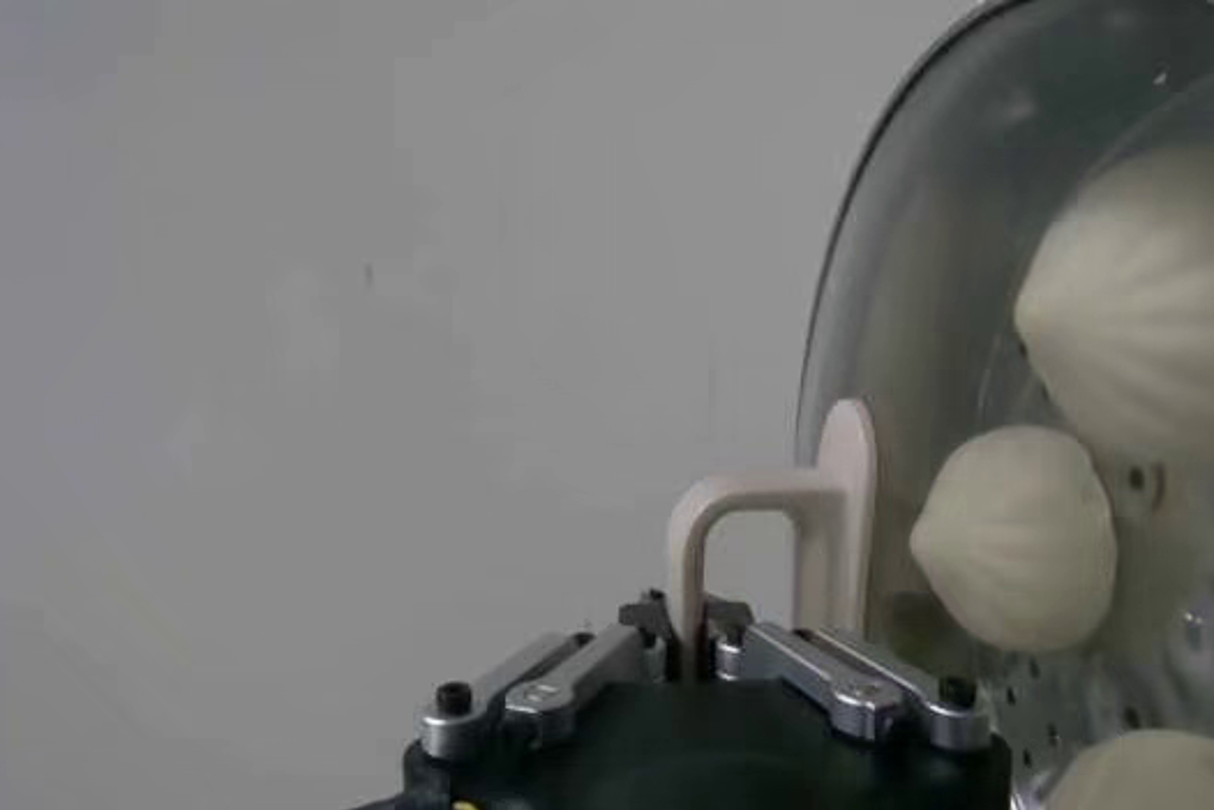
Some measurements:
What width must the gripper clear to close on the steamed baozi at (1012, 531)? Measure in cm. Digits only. 6.1
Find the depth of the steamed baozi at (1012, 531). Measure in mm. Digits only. 241
